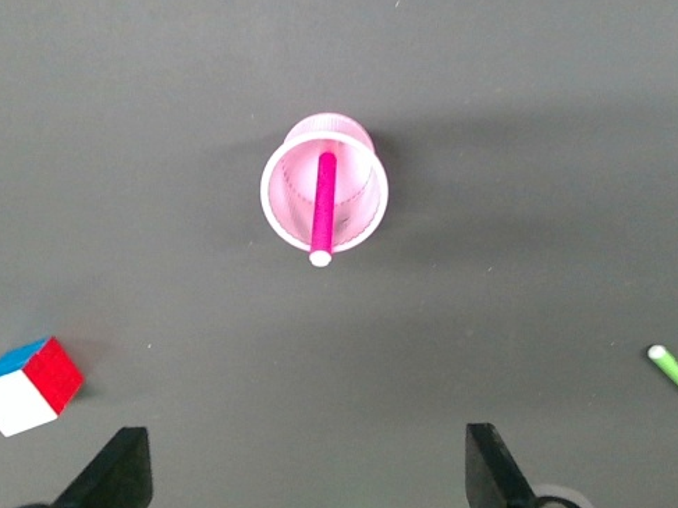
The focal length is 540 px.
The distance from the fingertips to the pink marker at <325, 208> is 25.2 cm.
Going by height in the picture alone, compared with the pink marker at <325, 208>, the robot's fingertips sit lower.
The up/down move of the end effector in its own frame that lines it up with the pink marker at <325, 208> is 7.7 cm up.
